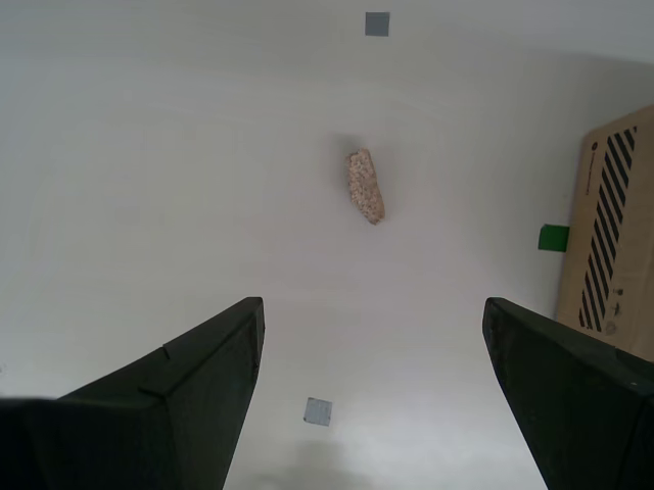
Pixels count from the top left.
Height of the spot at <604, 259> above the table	6 centimeters
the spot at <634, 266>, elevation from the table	9 centimeters
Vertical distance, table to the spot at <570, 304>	2 centimeters
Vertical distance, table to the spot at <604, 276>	6 centimeters
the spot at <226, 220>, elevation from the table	0 centimeters
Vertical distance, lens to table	38 centimeters
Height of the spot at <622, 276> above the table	8 centimeters
